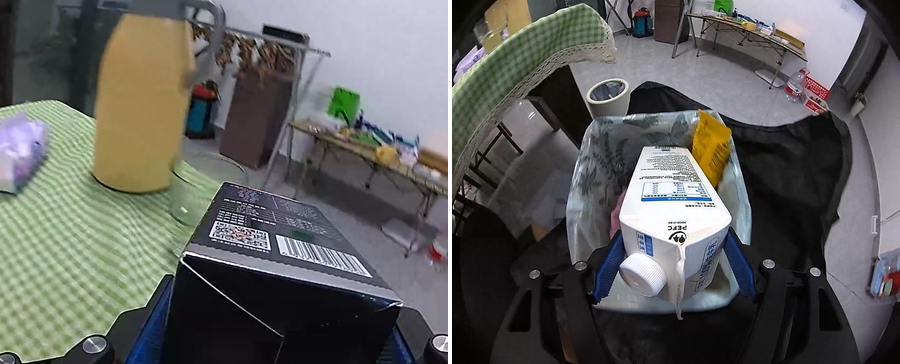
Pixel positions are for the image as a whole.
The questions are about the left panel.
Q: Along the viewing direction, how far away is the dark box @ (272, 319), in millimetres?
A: In this image, the depth of the dark box @ (272, 319) is roughly 75 millimetres.
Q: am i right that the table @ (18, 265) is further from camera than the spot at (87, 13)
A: nope
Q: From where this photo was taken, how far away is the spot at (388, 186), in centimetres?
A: The estimated depth of the spot at (388, 186) from the camera is 225.4 centimetres.
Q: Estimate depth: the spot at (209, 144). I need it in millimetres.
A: The distance between the lens and the spot at (209, 144) is 2690 millimetres.
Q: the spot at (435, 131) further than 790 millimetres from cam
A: yep
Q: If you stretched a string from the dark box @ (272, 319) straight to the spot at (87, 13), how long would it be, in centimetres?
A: As the crow flies, the dark box @ (272, 319) to the spot at (87, 13) is 251.3 centimetres.
